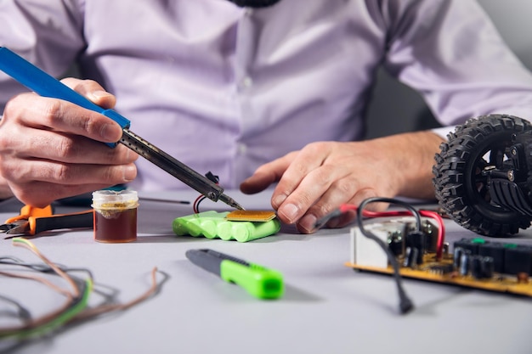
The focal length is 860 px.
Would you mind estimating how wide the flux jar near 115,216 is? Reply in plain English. Something like 1.2 inches.
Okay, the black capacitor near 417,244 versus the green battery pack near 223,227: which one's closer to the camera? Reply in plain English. Pretty sure it's the black capacitor.
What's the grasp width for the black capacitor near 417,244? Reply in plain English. Something like 0.4 inches.
